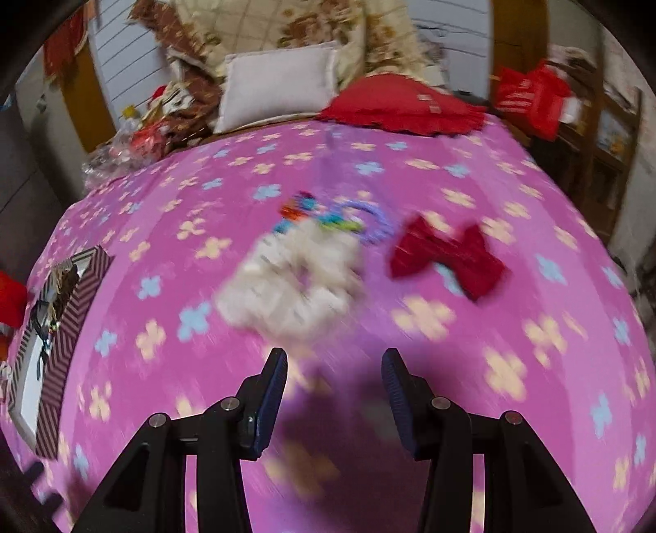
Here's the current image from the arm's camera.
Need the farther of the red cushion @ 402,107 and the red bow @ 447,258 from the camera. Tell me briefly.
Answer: That would be the red cushion.
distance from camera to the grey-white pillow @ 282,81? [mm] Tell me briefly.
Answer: Its depth is about 595 mm.
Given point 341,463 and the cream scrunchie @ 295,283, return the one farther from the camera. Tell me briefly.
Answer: The cream scrunchie @ 295,283, by depth.
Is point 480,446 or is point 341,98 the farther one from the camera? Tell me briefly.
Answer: The more distant is point 341,98.
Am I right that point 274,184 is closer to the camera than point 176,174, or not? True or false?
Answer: True
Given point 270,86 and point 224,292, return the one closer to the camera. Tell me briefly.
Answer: Looks like point 224,292.
